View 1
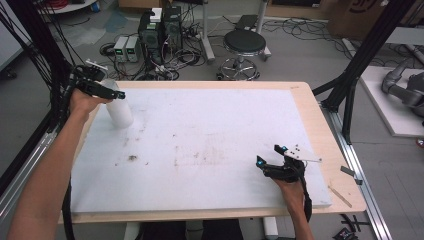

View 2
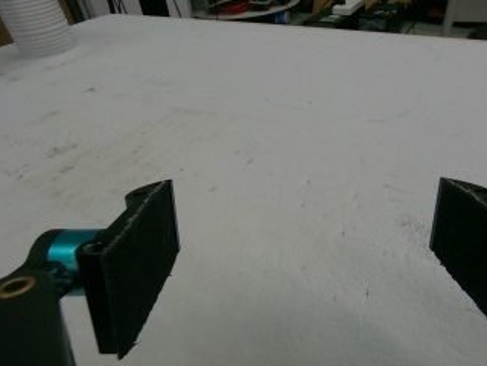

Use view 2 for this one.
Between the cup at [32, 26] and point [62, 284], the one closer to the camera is point [62, 284].
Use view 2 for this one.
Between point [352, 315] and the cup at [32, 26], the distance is 19.5 inches.
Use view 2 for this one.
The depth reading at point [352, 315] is 5.0 inches.
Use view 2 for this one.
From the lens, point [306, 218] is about 6.6 inches away.
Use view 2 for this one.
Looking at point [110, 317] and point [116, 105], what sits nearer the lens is point [110, 317].
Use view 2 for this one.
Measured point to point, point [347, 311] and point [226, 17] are 108.4 inches apart.
